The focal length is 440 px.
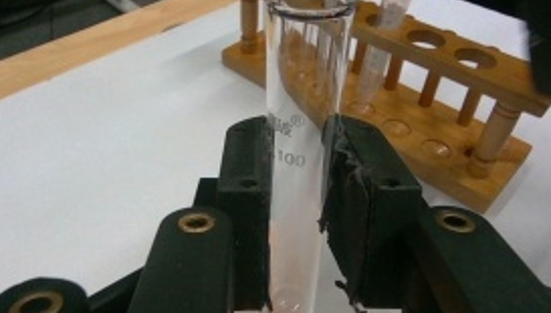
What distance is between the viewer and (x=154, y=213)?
26.9 cm

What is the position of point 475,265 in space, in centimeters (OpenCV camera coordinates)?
(2.8, 1.5, 6.3)

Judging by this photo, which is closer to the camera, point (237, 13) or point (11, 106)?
point (11, 106)

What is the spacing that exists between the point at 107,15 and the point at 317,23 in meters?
1.916

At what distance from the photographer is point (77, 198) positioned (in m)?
0.274

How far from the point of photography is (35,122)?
1.066 ft

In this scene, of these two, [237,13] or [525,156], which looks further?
[237,13]

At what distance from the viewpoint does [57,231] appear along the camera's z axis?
0.841ft

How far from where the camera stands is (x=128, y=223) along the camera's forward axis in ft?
0.863

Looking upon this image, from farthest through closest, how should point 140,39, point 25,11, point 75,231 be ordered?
point 25,11
point 140,39
point 75,231

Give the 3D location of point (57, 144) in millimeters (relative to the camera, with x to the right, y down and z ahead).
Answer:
(-157, -9, 309)

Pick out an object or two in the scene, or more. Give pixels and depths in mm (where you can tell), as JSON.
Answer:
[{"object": "wooden rack", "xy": [438, 63], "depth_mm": 245}, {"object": "clear glass test tube", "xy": [295, 67]}]

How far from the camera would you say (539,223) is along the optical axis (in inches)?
10.73

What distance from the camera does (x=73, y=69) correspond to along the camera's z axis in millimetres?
377

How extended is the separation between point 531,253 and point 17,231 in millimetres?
300

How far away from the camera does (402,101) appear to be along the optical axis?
332 mm

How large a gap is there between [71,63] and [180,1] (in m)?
0.165

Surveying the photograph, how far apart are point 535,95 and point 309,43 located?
20.4 centimetres
